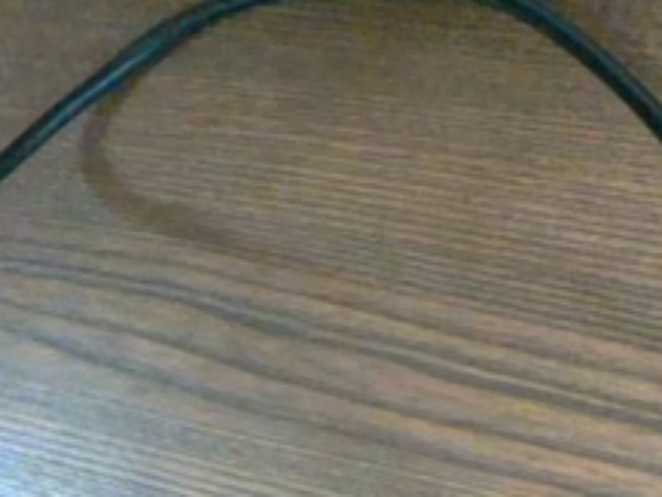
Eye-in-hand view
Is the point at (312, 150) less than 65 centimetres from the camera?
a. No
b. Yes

b

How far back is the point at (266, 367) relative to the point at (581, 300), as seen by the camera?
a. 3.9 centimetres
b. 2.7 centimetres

a

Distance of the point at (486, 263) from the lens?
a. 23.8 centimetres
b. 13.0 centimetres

a

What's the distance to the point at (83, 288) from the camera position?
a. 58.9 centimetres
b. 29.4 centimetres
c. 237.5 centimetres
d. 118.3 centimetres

b

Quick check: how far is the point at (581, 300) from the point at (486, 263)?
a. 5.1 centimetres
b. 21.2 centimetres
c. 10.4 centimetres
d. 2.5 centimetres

d

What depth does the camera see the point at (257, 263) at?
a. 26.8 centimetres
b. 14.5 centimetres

a

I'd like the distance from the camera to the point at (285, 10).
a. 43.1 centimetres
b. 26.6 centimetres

b

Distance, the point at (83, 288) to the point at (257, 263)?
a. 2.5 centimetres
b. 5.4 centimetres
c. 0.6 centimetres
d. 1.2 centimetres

b

